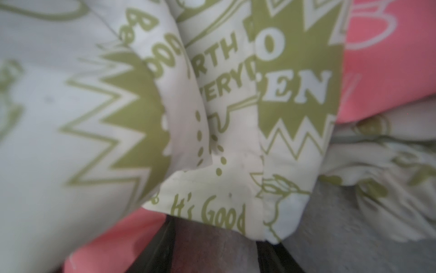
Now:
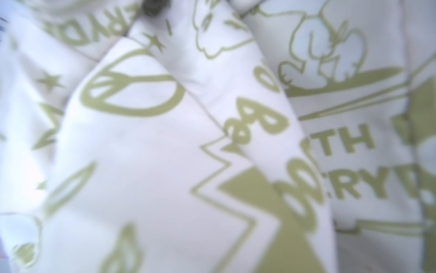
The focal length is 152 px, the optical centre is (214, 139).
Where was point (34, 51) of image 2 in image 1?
out of view
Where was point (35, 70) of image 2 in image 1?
out of view
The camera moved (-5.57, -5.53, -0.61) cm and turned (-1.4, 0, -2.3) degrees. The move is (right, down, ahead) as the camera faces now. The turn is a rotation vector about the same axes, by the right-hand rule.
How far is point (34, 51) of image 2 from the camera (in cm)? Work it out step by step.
In image 1: out of view, so can't triangulate
Estimated depth ≈ 6.5 cm
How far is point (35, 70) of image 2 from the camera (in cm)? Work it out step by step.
In image 1: out of view, so can't triangulate
Estimated depth ≈ 6.8 cm
